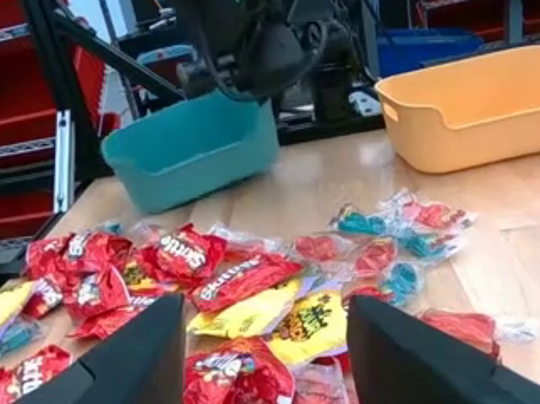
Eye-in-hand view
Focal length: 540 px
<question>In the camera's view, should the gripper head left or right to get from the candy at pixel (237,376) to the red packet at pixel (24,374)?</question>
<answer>Left</answer>
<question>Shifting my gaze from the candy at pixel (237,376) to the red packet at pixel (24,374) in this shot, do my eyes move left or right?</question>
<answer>Left</answer>
